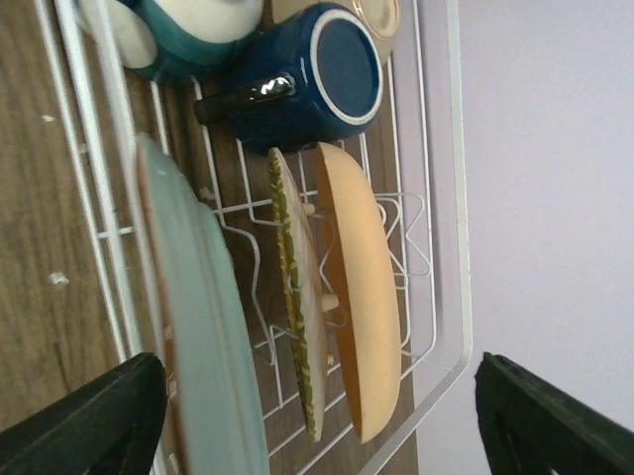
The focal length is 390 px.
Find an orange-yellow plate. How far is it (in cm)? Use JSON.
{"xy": [362, 297], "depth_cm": 17.8}
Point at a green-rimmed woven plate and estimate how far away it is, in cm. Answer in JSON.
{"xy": [297, 317], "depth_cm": 16.7}
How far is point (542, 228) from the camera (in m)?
0.399
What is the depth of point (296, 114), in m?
0.238
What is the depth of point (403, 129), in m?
0.481
